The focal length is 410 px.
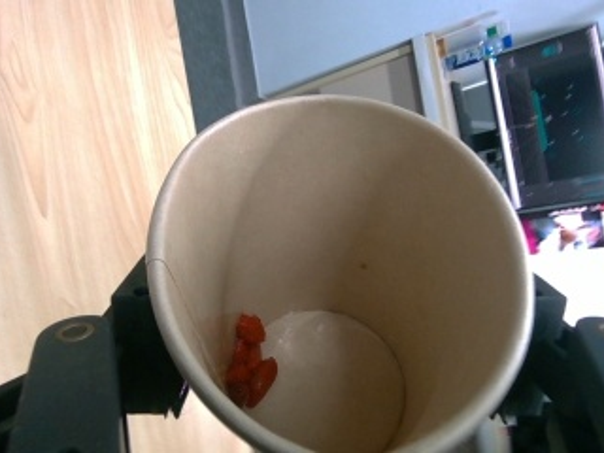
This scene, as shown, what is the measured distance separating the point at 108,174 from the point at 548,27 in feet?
5.301

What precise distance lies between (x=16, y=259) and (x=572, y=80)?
5.860ft

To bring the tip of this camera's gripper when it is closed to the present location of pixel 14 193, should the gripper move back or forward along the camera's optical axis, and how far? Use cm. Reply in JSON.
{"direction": "forward", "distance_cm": 16.7}

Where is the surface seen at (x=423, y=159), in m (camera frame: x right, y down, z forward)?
(0.028, -0.015, 0.095)

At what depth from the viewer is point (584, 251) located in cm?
154.9

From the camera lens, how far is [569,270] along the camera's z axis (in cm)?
157.8

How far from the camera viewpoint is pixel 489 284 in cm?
8.2

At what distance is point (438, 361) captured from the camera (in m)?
0.099

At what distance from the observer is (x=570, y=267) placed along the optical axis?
157.4cm

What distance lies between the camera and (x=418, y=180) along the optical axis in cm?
9.7

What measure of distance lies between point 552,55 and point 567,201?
53.5 cm

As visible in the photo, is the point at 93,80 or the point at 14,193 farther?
the point at 93,80

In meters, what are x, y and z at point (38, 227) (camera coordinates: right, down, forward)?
(-0.194, 0.001, 0.292)

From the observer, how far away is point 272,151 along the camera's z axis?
0.098 meters

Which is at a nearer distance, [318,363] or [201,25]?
[318,363]

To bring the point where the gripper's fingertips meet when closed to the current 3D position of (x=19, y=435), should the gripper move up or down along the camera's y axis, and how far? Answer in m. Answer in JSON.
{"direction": "down", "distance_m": 0.018}

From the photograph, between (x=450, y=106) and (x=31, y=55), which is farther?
(x=450, y=106)

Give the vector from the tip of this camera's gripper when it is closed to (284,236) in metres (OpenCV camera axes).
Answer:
(-0.009, -0.003, 0.011)

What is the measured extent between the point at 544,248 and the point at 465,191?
1760 millimetres

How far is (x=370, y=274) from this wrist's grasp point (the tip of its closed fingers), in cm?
3.0

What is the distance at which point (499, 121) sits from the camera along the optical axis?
1.641 metres

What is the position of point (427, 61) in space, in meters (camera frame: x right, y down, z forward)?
(0.396, -0.523, 1.313)

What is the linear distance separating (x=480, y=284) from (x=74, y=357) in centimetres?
7.5

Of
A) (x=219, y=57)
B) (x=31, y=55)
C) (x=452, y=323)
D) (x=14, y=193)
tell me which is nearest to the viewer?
(x=452, y=323)

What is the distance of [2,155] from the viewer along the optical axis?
27.7 centimetres

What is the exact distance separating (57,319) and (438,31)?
1.378 m

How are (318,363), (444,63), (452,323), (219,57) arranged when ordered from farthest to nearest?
1. (219,57)
2. (444,63)
3. (318,363)
4. (452,323)
